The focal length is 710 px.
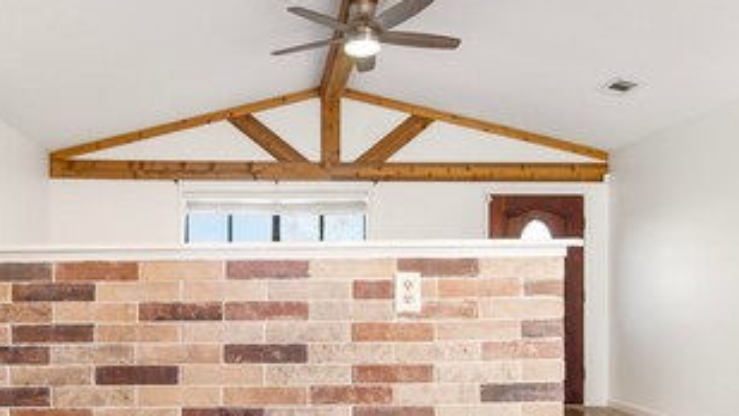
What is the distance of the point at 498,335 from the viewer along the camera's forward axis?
1.99 metres

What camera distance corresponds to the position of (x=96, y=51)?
4733 mm

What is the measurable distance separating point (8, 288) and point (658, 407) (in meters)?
5.66

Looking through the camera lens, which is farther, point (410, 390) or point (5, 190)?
point (5, 190)

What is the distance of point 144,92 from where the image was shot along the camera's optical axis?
18.8 feet

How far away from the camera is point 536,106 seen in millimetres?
6438

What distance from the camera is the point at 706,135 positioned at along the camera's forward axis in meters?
5.77

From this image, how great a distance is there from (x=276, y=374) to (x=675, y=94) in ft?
15.0

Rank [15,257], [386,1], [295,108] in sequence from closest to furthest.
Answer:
[15,257] < [386,1] < [295,108]

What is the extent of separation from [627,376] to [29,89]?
18.4 ft

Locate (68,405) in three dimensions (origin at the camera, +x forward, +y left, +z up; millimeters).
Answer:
(1805, 823, -535)

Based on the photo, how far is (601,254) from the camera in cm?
726

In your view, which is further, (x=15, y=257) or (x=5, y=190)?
(x=5, y=190)

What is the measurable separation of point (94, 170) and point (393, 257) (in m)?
5.44

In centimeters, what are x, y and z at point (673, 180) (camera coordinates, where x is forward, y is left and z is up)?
(619, -238, 18)

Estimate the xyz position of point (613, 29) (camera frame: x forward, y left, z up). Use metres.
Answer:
(4.77, -1.45, 1.06)

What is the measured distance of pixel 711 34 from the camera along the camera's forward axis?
4.63 meters

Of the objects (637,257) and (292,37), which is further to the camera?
(637,257)

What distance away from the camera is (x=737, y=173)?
5395mm

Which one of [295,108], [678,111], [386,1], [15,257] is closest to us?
[15,257]

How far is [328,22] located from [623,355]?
4434 millimetres

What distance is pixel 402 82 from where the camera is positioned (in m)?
6.50

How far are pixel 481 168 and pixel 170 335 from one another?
560 cm
